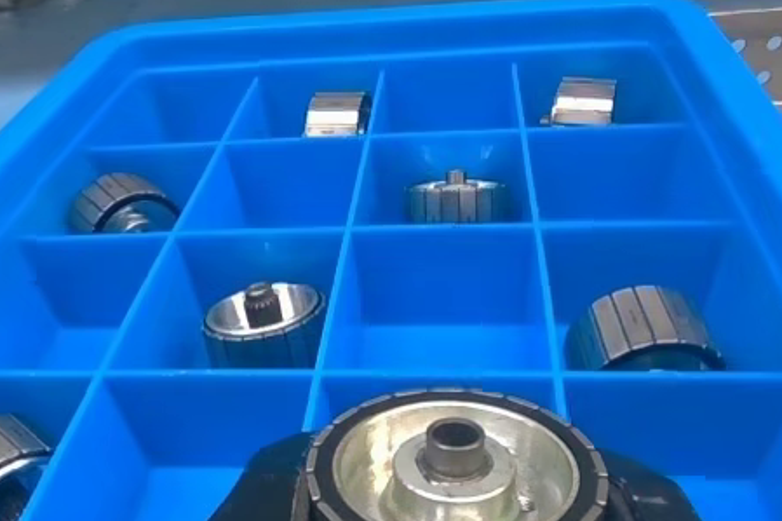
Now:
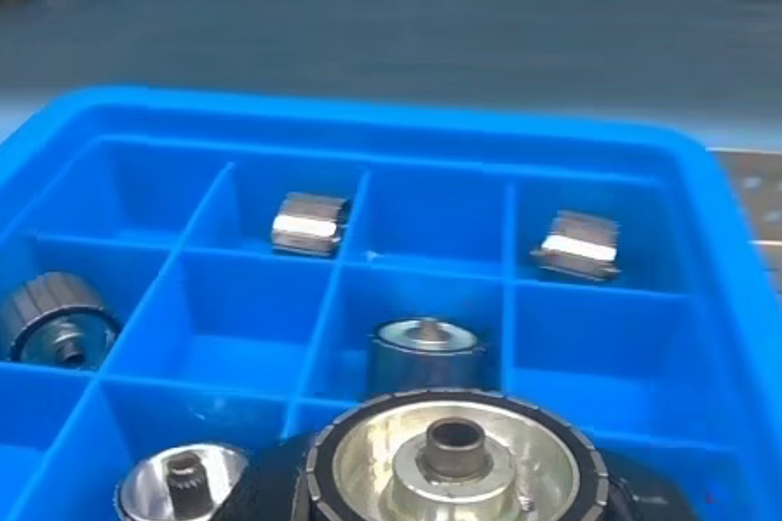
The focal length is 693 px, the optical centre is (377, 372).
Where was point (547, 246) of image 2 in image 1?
[555, 108]
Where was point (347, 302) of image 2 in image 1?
[379, 171]
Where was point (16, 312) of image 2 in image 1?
[90, 202]
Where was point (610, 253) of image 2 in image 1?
[611, 104]
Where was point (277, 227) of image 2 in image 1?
[308, 121]
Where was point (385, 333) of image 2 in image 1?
[417, 189]
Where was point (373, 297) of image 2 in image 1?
[402, 162]
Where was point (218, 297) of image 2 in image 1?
[262, 184]
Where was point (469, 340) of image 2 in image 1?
[494, 184]
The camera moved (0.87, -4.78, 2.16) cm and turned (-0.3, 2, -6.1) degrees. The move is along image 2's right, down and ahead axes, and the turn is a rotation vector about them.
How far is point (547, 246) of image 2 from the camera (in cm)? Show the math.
Same point in image 1: (555, 108)
Lens distortion: small
With the camera's turn undone = (555, 108) rotated by (0.3, -2, 6.1) degrees = (557, 125)
Disparity in y = 125 − 246 = -121 px
Pixels from centre = 125 − 372 = -247 px
Depth = (focal length × move down − pixels from centre × move ahead) / disparity = (693 × (-4.78) − (-247) × 2.16) / (-121) = (-3312.54 − (-533.52)) / (-121) = -2779.02 / (-121) = 23.0 cm
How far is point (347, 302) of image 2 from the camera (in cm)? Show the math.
Same point in image 1: (379, 171)
Lens distortion: small
With the camera's turn undone = (379, 171) rotated by (0.3, -2, 6.1) degrees = (376, 167)
Disparity in y = 167 − 302 = -135 px
Pixels from centre = 167 − 372 = -205 px
Depth = (focal length × move down − pixels from centre × move ahead) / disparity = (693 × (-4.78) − (-205) × 2.16) / (-135) = (-3312.54 − (-442.8)) / (-135) = -2869.74 / (-135) = 21.3 cm
